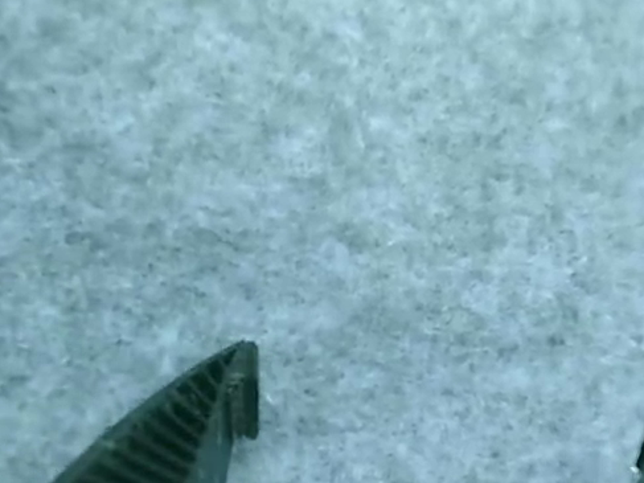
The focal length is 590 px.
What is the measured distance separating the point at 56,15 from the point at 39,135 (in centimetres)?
2.4

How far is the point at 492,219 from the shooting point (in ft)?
0.43

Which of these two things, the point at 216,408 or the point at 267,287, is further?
the point at 267,287

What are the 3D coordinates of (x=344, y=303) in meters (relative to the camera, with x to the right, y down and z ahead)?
(0.005, 0.013, 0.124)

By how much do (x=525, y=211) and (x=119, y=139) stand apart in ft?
0.29

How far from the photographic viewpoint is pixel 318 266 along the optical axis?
0.404 ft

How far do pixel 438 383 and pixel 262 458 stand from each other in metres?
0.04

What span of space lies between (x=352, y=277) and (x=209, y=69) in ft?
0.17

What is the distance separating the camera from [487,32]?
0.13m

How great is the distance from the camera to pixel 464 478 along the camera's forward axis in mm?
128

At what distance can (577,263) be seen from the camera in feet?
0.44

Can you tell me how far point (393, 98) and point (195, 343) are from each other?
6.6cm

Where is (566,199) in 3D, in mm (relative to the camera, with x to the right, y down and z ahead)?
(55, -9, 135)

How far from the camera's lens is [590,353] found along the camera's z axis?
0.441ft

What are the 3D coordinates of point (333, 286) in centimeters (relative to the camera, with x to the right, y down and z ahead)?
(0.2, 0.9, 12.4)

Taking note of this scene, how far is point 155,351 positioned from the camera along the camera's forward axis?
11.6 centimetres

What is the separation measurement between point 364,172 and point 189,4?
4.9 cm

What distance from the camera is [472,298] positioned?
130mm

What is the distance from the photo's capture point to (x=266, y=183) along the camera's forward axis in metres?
0.12

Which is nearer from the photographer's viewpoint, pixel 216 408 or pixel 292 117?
pixel 216 408

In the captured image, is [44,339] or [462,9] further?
[462,9]
